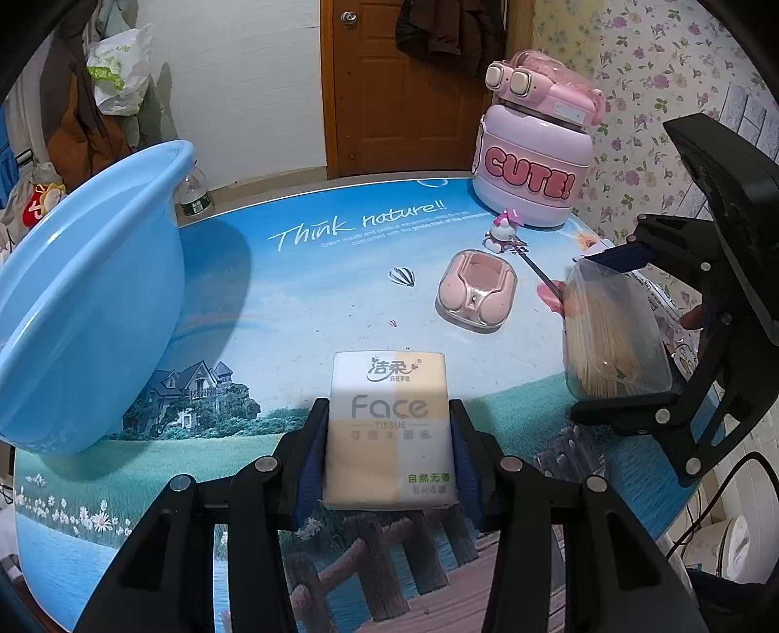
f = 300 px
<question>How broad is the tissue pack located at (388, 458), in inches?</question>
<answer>1.7</answer>
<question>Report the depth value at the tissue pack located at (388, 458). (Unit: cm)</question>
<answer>9.6</answer>
